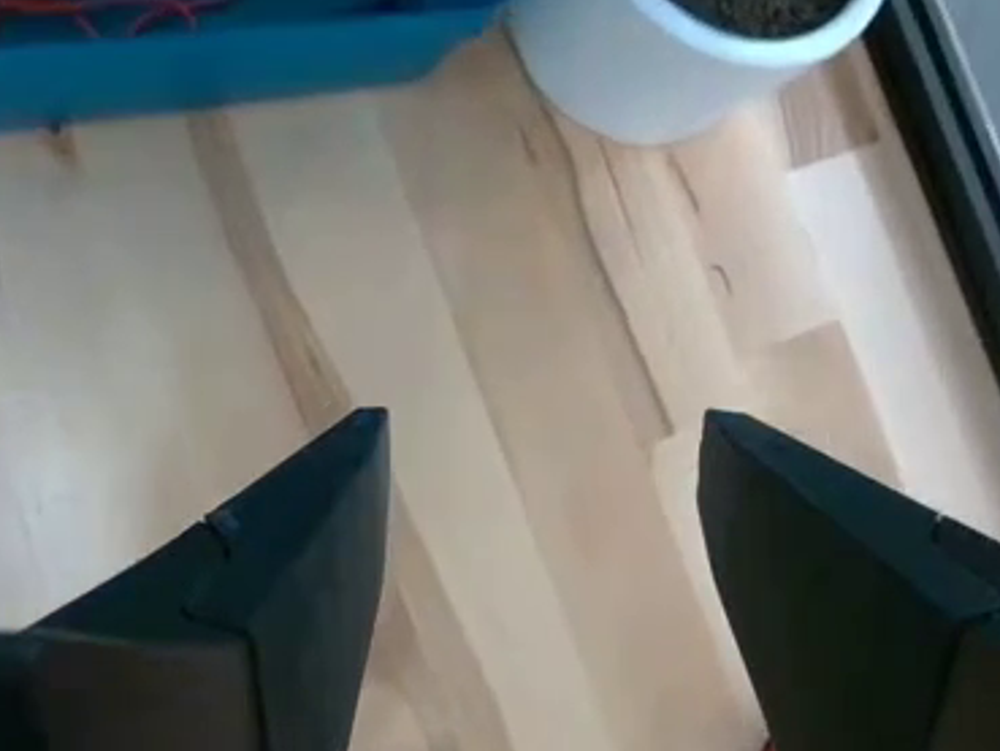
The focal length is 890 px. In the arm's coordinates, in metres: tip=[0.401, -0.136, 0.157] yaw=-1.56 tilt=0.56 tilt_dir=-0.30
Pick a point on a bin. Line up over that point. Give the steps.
Bin: at (161, 50)
Going straight down, the gripper lands at: (408, 461)
Offset right in the picture ≈ -0.069 m
Offset up in the picture ≈ 0.096 m
Picture right, in the arm's axes = (cos(yaw), sin(yaw)) = (cos(-1.56), sin(-1.56)) = (0.011, -1.000)
Picture up, in the arm's axes = (-sin(yaw), cos(yaw)) = (1.000, 0.011)
Move = offset right × picture right + offset up × picture up = -0.069 × (0.011, -1.000) + 0.096 × (1.000, 0.011) = (0.095, 0.070) m
Goal = tip + move = (0.401, -0.136) + (0.095, 0.070) = (0.496, -0.066) m
Length of the move = √(0.095² + 0.070²) = 0.118 m
Lined up before the move (within 0.02 m)? 0.118 ≥ 0.02, so no
